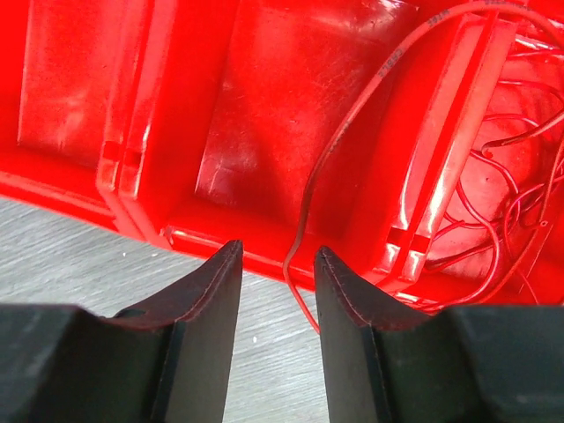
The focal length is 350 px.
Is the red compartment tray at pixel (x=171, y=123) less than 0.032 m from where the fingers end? No
